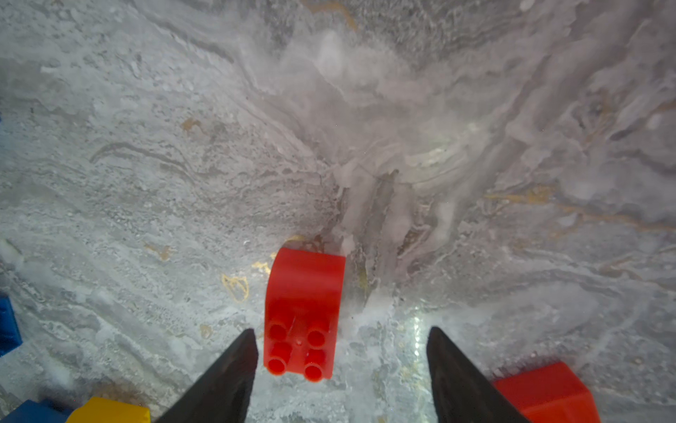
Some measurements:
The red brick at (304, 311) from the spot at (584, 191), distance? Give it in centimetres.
roughly 12.3 cm

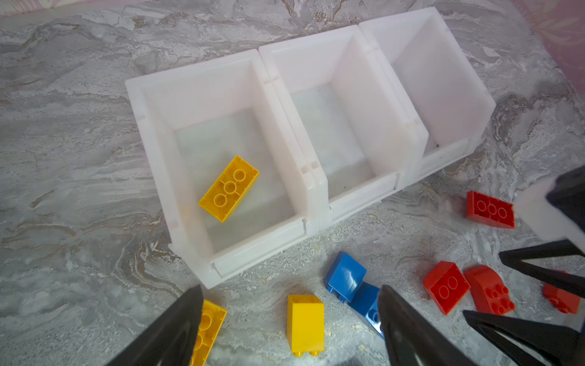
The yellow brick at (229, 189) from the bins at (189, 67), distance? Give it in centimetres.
roughly 11.4 cm

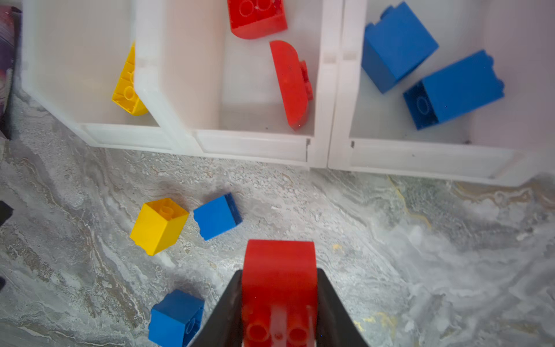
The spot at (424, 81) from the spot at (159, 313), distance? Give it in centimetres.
roughly 29.4 cm

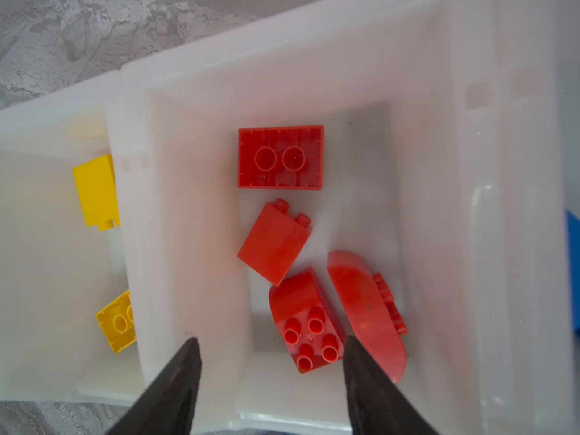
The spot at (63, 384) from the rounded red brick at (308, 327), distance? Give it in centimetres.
roughly 16.9 cm

